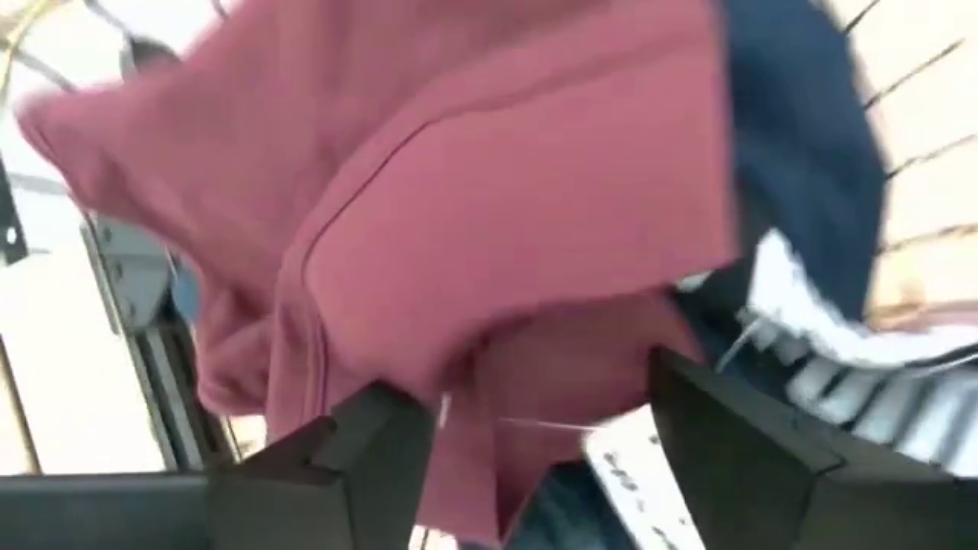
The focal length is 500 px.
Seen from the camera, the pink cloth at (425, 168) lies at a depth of 0.09 metres.
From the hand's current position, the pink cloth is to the left.
